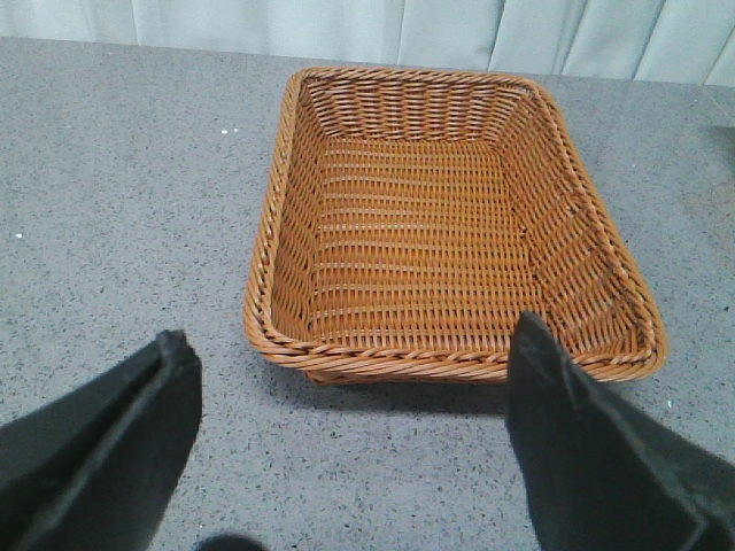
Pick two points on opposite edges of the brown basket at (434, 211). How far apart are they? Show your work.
Real size ≈ 23.9 cm
Edges: (261, 226), (613, 223)
Size in the image = √((613 − 261)² + (226 − 223)²) = 352 px
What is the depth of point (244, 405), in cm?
34.1
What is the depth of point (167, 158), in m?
0.519
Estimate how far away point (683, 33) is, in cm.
68.0
